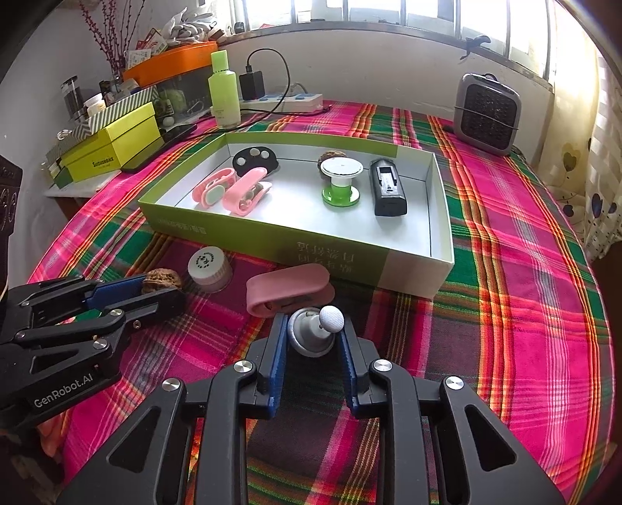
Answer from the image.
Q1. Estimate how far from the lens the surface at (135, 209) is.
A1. 227 millimetres, roughly.

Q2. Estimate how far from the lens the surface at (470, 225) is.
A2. 176 millimetres, roughly.

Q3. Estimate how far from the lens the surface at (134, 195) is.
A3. 250 millimetres, roughly.

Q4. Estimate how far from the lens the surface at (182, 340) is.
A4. 127 millimetres, roughly.

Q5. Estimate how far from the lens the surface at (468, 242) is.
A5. 163 millimetres, roughly.

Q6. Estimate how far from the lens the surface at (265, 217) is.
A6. 192 millimetres, roughly.

